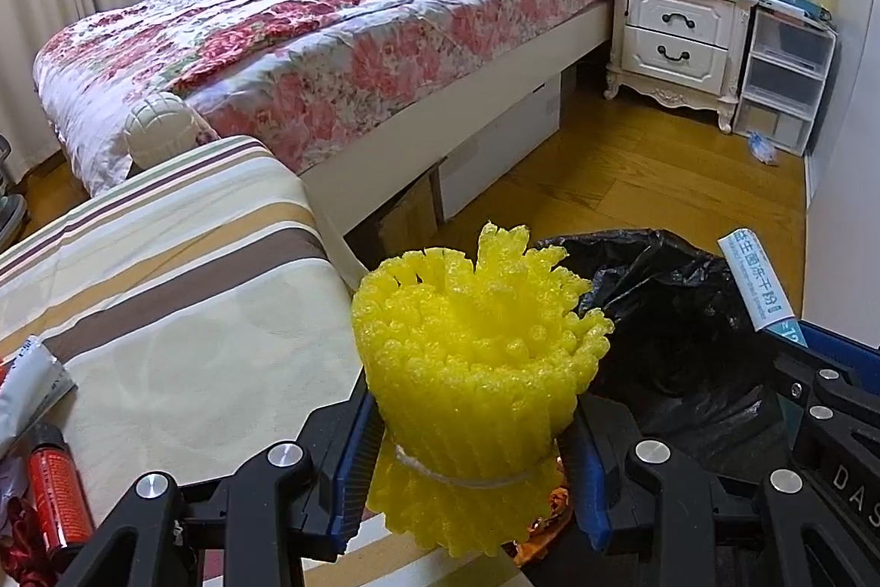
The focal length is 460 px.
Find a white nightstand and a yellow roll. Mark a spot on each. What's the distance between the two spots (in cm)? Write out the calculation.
White nightstand: at (680, 32), depth ≈ 140.1 cm
Yellow roll: at (479, 358), depth ≈ 8.9 cm
Gap across the image ≈ 111.3 cm
Depth gap = 140.1 − 8.9 = 131.2 cm
Distance = √(gap across the image² + depth gap²) = √(111.3² + 131.2²) = 172.0 cm
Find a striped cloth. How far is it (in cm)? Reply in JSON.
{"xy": [190, 301], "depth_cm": 20.3}
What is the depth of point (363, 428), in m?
0.086
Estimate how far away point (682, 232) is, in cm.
114.4
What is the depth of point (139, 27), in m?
1.027
